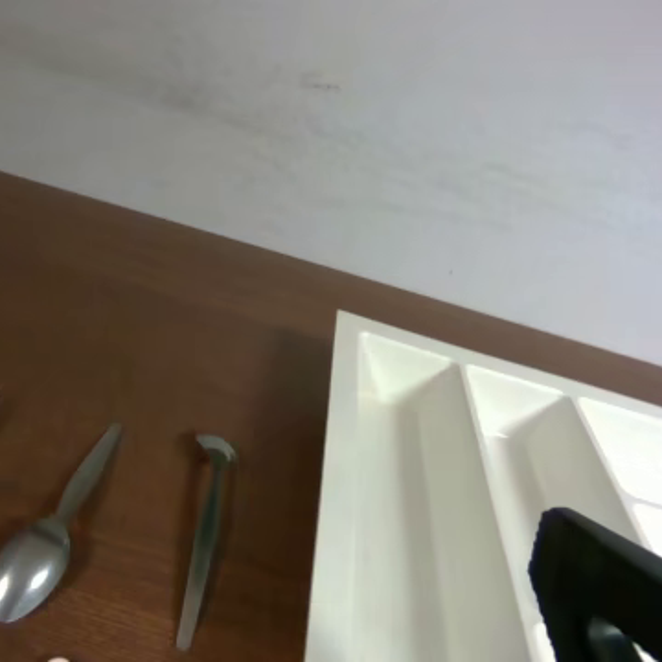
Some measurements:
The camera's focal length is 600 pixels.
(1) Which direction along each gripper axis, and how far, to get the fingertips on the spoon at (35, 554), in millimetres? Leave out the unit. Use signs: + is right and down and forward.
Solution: (-95, 128, 118)
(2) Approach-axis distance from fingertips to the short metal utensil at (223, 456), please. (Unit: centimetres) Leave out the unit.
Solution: 21.2
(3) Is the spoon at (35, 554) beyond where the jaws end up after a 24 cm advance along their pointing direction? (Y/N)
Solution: N
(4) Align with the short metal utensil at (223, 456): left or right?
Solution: left
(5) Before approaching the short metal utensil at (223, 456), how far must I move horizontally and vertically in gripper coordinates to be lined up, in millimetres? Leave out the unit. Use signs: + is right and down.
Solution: (-19, 148)
